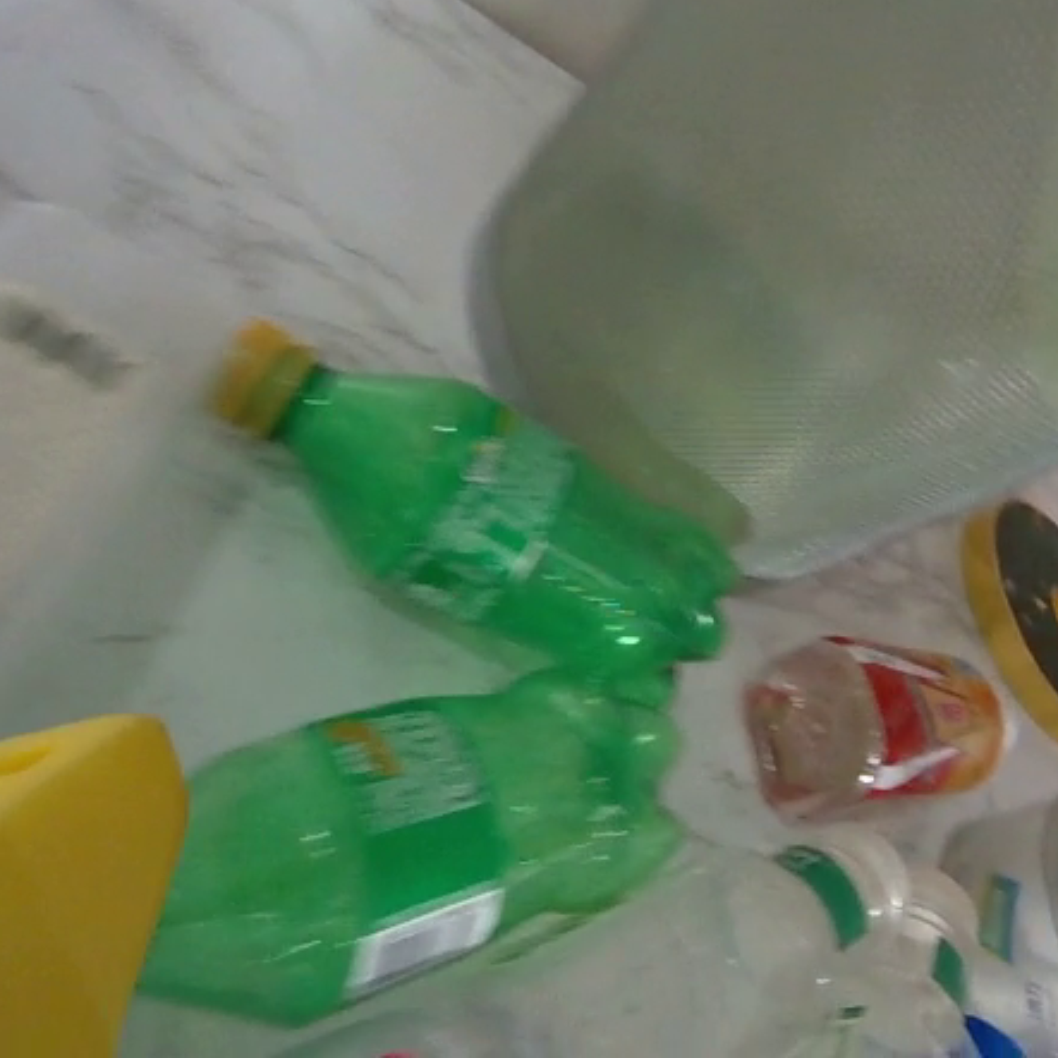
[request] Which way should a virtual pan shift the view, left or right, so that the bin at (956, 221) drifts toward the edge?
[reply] left
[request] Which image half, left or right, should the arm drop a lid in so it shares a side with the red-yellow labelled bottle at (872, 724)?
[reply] right
